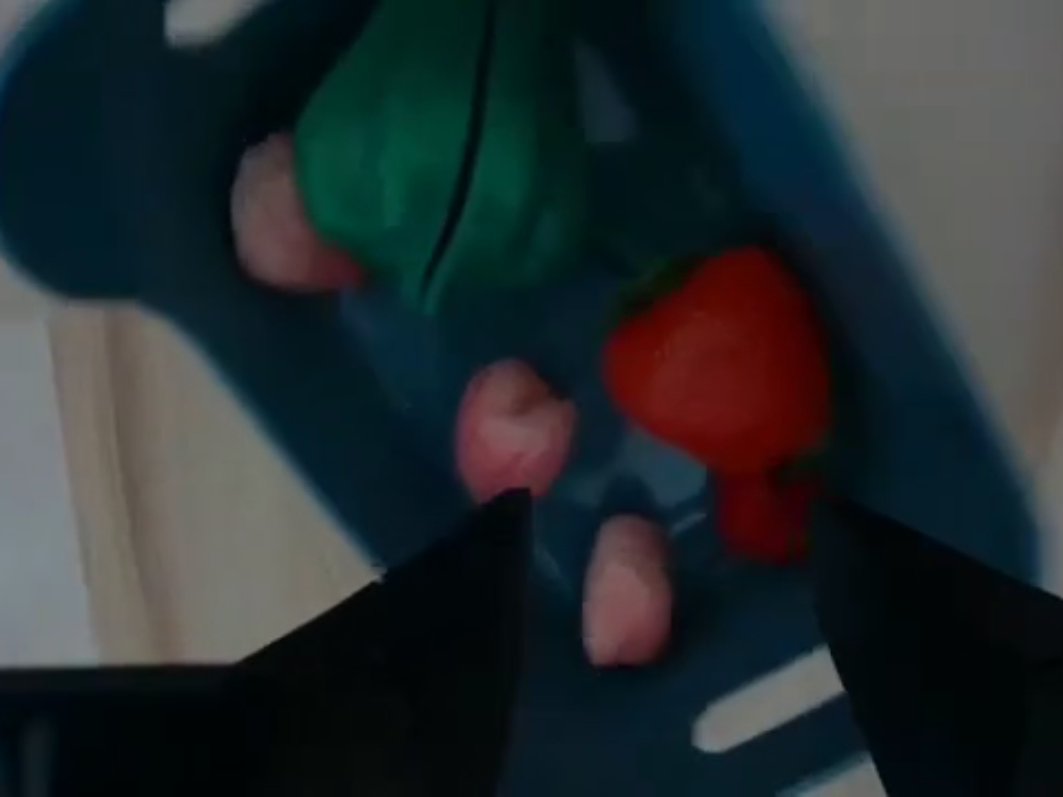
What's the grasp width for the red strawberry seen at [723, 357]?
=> Around 3.6 cm, I'd say.
